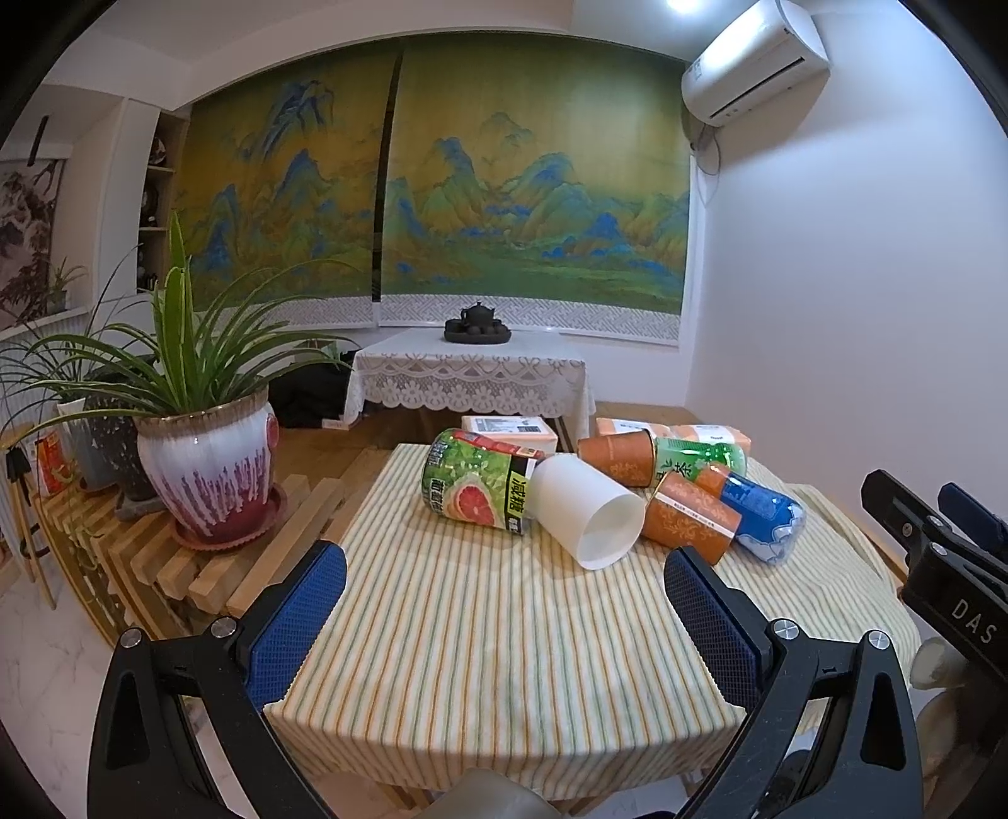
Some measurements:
If this camera image were flipped horizontally once, which side of the grapefruit-print can at pixel (474, 479) would the potted plant at pixel (208, 433) be on: right or left?
Right.
If this photo were mirrored left-to-right, would the white paper cup at pixel (596, 518) appear on the right or left of the potted plant at pixel (208, 433)?
Left.
